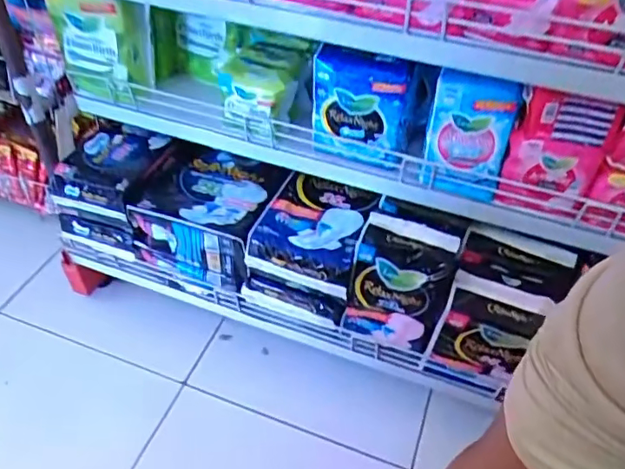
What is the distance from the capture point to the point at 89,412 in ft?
2.936

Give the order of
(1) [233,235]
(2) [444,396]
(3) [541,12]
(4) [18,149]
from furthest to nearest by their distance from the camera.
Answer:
1. (4) [18,149]
2. (2) [444,396]
3. (1) [233,235]
4. (3) [541,12]

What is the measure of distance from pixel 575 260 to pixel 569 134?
19.0 centimetres

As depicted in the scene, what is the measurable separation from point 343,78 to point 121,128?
1.336ft

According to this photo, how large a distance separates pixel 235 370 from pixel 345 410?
0.200 meters

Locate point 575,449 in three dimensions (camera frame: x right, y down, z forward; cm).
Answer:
(14.6, 11.9, 29.6)

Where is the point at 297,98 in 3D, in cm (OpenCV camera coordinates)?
(-2.1, -18.9, 74.3)

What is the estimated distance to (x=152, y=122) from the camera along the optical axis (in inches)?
30.56

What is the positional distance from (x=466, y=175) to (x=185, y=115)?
0.396 meters

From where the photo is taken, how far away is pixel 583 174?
61.2 cm

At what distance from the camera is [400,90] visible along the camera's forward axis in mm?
635

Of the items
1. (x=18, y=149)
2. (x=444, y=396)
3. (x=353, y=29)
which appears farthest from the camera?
(x=18, y=149)

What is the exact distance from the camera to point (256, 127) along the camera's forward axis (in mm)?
740

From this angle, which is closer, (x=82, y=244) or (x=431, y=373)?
(x=431, y=373)

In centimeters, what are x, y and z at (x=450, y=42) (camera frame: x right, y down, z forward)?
(14.9, -20.8, 57.8)

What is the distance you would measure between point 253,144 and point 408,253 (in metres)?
0.273

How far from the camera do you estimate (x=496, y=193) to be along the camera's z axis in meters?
0.671

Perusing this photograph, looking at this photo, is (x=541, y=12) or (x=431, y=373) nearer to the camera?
(x=541, y=12)

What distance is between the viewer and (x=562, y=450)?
30.3 cm

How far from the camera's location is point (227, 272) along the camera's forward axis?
0.797m

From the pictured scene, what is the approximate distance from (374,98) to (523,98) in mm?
167

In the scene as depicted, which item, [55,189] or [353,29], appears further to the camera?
[55,189]

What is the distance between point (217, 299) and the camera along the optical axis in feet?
2.786
